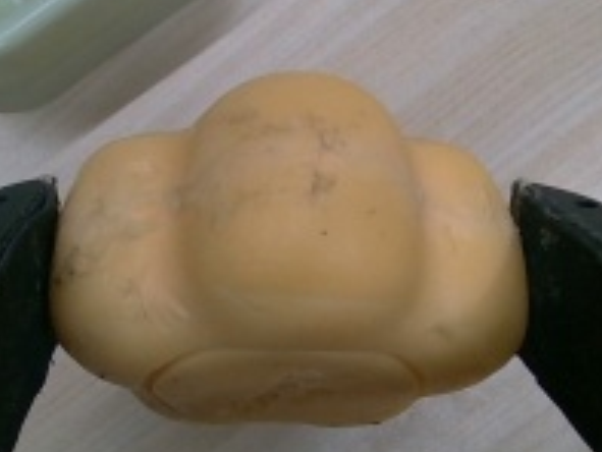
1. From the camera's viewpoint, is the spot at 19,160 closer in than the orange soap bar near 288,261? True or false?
False.
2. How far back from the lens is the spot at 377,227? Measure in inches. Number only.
2.9
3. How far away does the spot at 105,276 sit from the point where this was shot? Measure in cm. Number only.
7.7
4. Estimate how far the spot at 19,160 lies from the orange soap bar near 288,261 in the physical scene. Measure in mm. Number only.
115
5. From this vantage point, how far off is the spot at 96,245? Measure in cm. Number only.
7.8
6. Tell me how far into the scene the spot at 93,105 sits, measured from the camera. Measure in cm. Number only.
16.3
